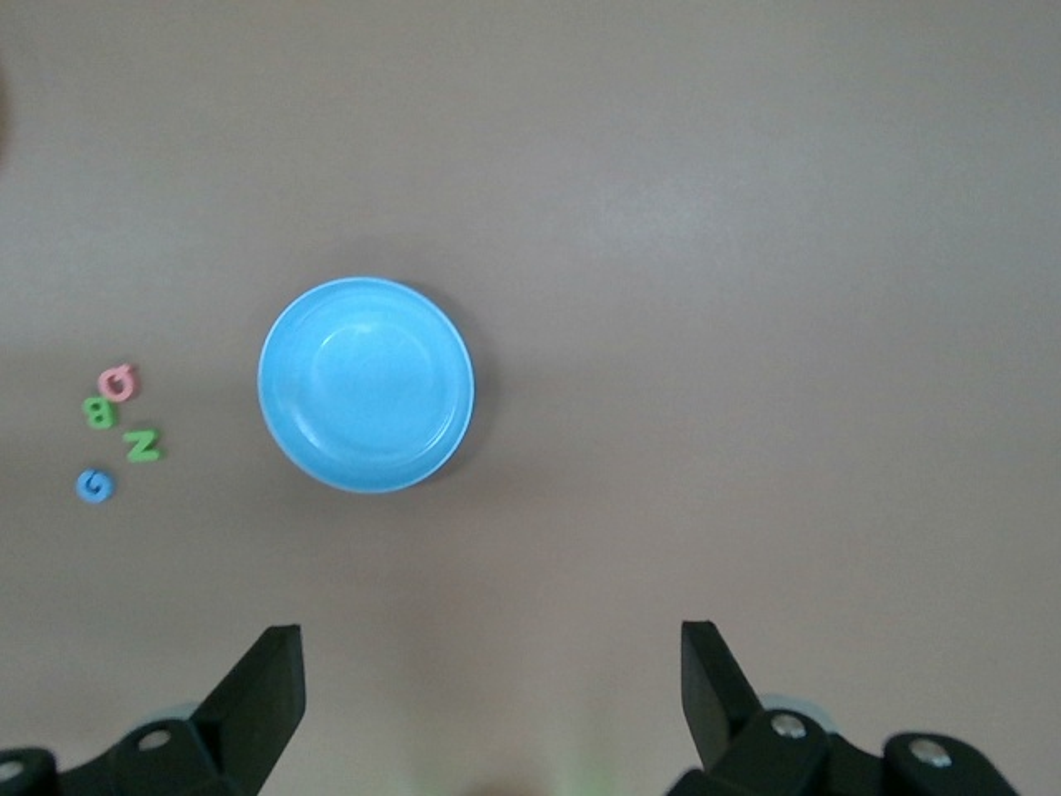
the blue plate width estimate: 7.9 inches
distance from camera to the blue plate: 23.8 inches
